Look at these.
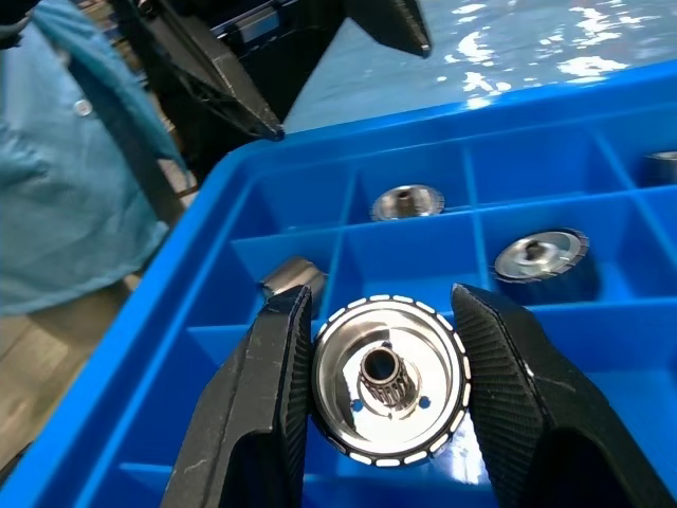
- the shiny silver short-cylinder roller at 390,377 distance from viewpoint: 7.8cm
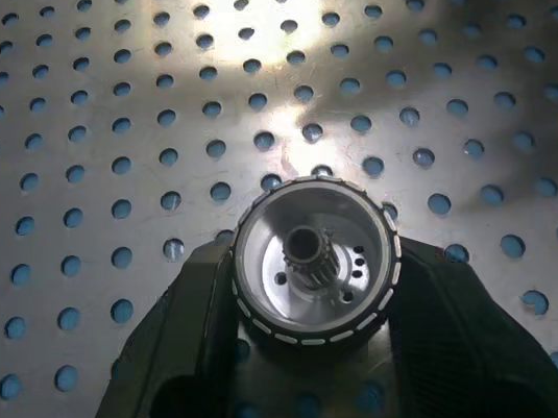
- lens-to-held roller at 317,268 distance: 9.0cm
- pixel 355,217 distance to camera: 10.3cm
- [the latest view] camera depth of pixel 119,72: 14.2cm
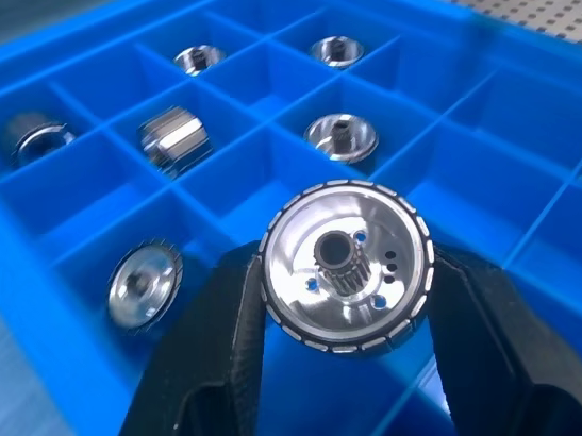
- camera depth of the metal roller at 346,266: 8.7cm
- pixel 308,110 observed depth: 20.0cm
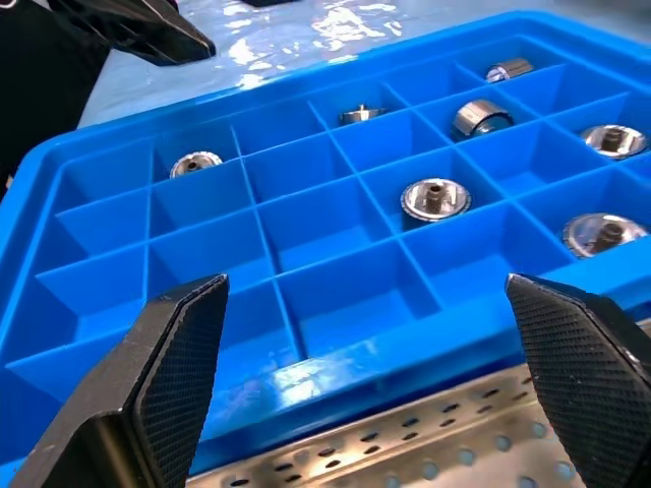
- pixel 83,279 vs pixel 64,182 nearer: pixel 83,279
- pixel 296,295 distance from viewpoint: 16.4cm
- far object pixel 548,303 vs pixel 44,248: pixel 44,248
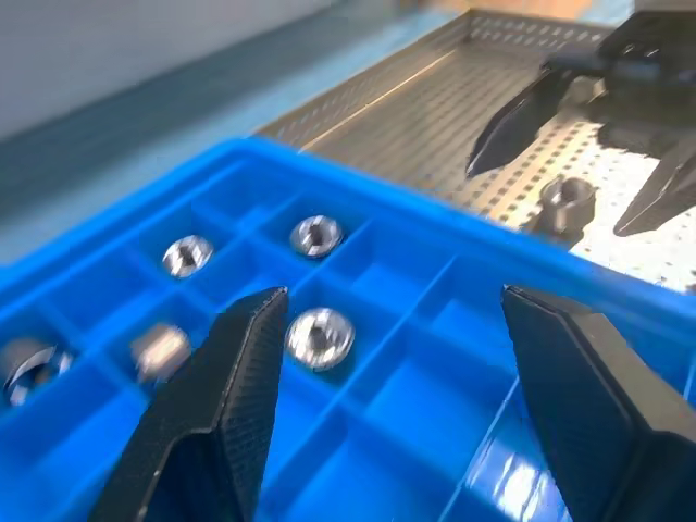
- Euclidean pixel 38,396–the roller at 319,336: 13.0cm
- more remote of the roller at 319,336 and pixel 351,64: pixel 351,64
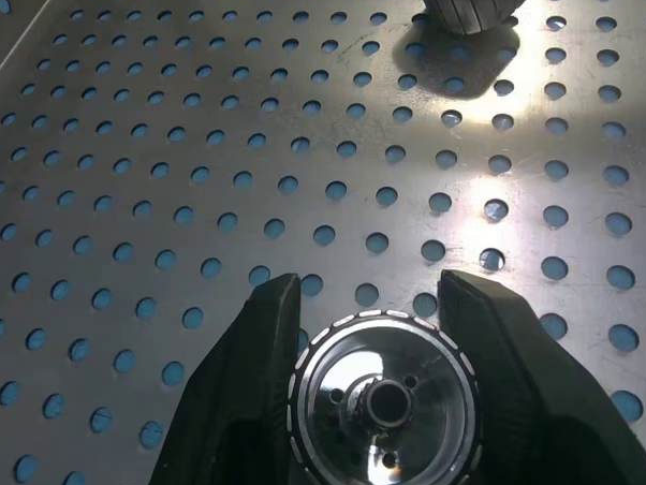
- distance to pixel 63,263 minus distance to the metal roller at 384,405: 6.1cm
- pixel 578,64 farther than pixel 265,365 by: 7.4cm
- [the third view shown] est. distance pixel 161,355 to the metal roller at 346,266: 4.0cm
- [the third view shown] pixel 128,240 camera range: 16.7cm
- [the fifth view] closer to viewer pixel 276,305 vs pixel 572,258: pixel 276,305
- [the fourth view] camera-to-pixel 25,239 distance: 18.4cm
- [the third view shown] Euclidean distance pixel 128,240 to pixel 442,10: 18.8cm
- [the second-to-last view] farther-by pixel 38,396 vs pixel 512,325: 9.3cm
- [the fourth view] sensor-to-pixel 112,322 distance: 18.3cm
